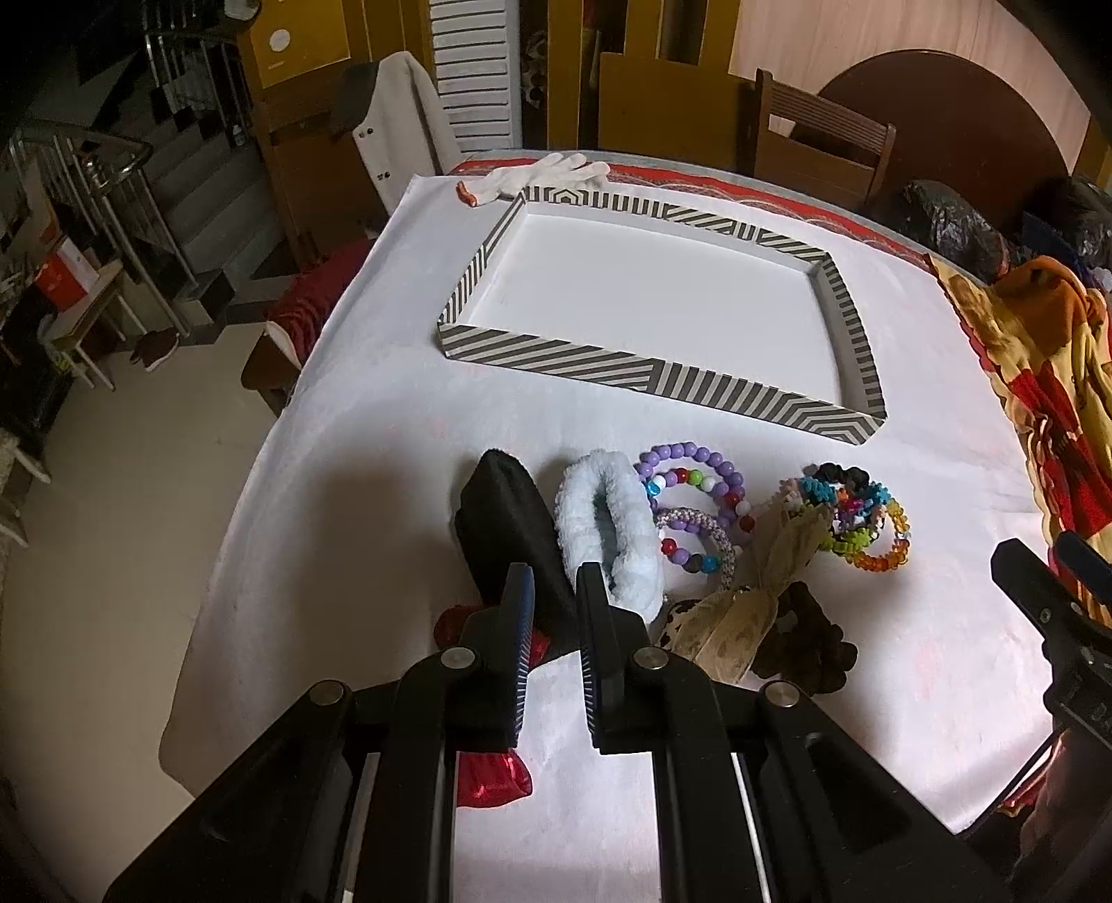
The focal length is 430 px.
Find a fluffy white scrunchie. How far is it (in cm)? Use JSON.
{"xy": [604, 519], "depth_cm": 20.2}
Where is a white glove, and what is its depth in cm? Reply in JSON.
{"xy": [557, 171], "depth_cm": 44.9}
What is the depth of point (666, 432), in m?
0.273
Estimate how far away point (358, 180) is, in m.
0.759
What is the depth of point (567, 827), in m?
0.163
